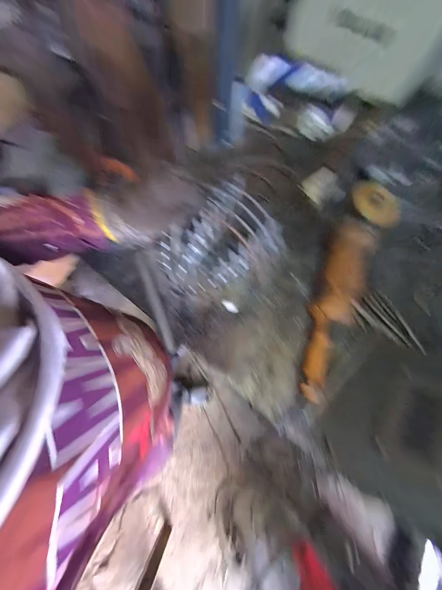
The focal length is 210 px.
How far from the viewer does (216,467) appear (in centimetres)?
105.9

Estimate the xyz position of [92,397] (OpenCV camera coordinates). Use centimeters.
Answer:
(-12.2, 9.7, 19.8)

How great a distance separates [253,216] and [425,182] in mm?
509

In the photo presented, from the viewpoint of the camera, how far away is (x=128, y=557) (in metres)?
0.974

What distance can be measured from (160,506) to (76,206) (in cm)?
134.2

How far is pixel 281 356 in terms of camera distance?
381mm

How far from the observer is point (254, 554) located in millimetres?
936

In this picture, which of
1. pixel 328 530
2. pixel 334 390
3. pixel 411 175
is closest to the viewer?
pixel 334 390

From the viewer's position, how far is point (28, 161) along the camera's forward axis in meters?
1.043

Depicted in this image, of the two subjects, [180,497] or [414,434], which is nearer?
[414,434]

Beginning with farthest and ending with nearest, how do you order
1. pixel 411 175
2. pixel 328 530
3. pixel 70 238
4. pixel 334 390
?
pixel 328 530, pixel 411 175, pixel 334 390, pixel 70 238

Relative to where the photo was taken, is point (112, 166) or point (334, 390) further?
point (112, 166)

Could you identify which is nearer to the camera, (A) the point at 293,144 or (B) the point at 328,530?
(A) the point at 293,144

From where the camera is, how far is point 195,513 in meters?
0.994

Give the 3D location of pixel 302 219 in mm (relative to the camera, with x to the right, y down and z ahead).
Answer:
(175, -161, 450)

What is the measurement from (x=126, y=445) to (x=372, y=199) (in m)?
0.539

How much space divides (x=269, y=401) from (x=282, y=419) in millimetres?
31

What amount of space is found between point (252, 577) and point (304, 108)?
1.684 m

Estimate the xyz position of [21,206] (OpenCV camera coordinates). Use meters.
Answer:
(-0.265, -0.118, 0.279)

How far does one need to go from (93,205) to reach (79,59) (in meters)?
1.085

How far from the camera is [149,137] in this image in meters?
1.116

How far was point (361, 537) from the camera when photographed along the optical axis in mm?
875

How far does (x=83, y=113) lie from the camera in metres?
1.044
